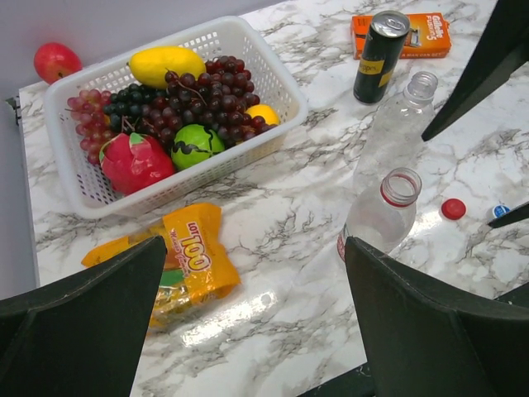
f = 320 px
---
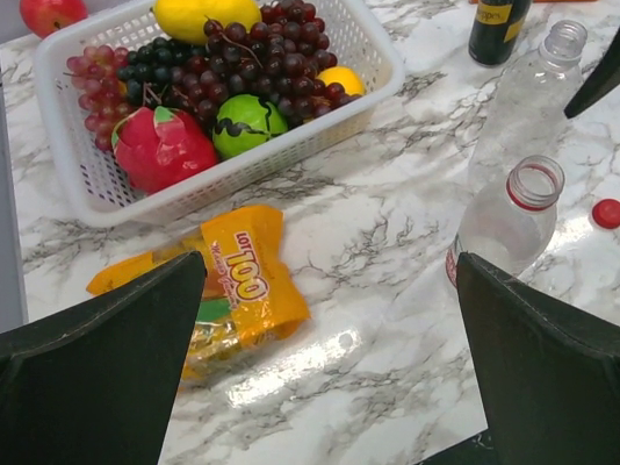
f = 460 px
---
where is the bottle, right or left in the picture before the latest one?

Right

